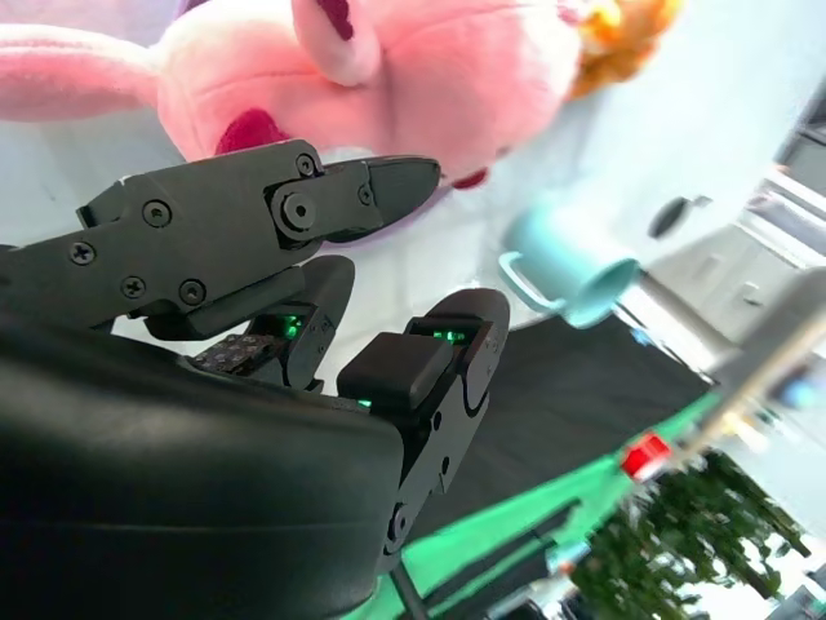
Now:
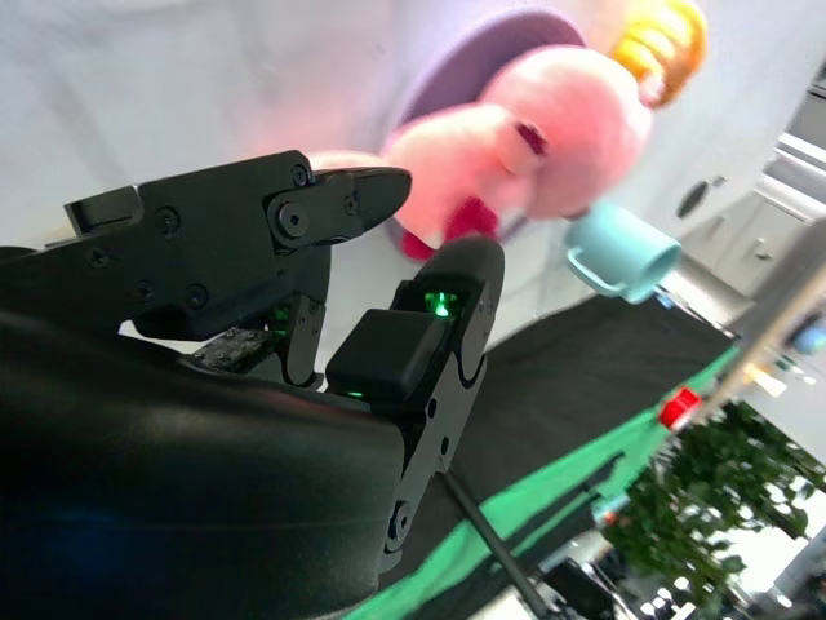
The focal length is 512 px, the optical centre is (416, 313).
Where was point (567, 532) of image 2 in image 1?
[519, 579]
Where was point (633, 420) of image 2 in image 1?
[591, 465]
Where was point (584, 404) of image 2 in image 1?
[536, 443]
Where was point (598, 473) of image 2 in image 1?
[549, 520]
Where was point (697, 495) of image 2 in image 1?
[669, 544]
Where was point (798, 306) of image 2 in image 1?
[786, 357]
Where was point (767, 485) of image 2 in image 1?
[742, 539]
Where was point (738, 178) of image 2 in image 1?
[725, 202]
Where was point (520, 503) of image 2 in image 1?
[454, 548]
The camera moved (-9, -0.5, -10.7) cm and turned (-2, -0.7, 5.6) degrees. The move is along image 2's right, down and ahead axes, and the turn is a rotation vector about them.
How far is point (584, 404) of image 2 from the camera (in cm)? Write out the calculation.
Match in image 1: (536, 443)
Lens distortion: small
With the camera's turn undone = (536, 443) rotated by (2, 0.7, -5.6) degrees = (553, 412)
Shift in x = 553 - 584 = -31 px
Pixels from centre = 553 - 416 = 137 px
Depth = (focal length * move right - pixels from centre * move ahead) / shift = (512 * (-9) - 137 * (-10.7)) / (-31) = (-4608 - (-1465.9)) / (-31) = -3142.1 / (-31) = 101.4 cm
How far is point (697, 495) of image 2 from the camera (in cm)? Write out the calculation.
Match in image 1: (669, 544)
Lens distortion: small
With the camera's turn undone = (669, 544) rotated by (2, 0.7, -5.6) degrees = (694, 499)
Shift in y = 499 - 495 = 4 px, too small to triangulate
Estimated depth: about 469.6 cm
